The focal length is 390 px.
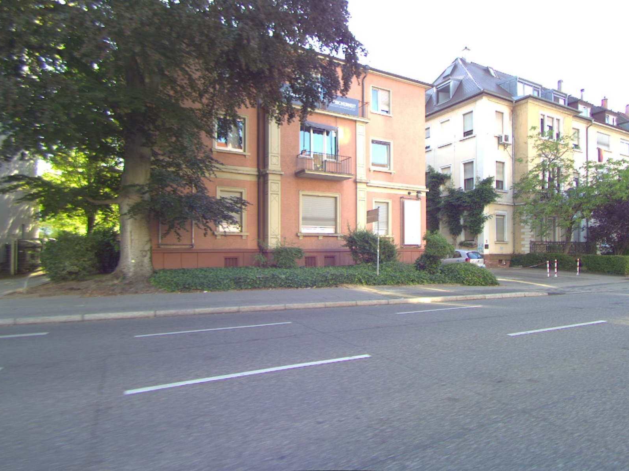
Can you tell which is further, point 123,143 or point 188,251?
point 188,251

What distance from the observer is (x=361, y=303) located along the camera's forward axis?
1034 cm

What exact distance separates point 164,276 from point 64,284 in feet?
9.80

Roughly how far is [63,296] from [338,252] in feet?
40.5

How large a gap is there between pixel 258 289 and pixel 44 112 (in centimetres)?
682

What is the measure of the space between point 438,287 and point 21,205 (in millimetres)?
23354

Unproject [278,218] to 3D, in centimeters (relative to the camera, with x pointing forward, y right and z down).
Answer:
(1883, -169, -81)

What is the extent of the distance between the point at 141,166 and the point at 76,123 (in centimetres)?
234

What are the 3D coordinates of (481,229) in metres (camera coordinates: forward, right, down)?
(26.34, 11.67, -0.38)

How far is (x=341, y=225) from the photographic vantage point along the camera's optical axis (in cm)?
2053

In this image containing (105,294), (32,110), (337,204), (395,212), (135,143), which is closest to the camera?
(32,110)

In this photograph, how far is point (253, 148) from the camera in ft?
62.5

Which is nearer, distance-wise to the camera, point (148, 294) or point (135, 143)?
point (148, 294)

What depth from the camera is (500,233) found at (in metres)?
27.6

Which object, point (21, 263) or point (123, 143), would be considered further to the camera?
point (21, 263)

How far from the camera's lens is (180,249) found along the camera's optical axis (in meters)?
17.4

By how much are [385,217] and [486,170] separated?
370 inches

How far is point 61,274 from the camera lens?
46.5 ft

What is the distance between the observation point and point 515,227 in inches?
1089

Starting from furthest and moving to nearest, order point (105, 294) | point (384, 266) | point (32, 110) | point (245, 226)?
point (245, 226)
point (384, 266)
point (105, 294)
point (32, 110)

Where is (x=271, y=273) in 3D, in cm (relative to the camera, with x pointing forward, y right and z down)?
(1430, -156, 134)

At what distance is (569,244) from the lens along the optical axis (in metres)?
27.2

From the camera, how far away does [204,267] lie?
572 inches
